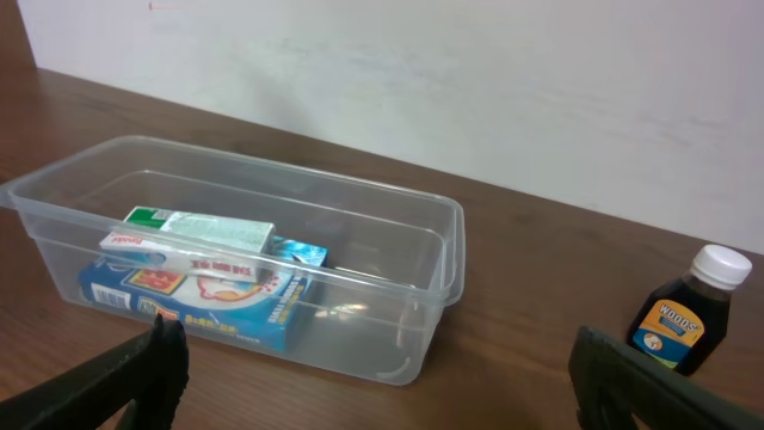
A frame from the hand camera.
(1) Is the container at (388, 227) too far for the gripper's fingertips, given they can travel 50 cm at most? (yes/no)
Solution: No.
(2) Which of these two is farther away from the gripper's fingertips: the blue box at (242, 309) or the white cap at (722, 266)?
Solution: The white cap.
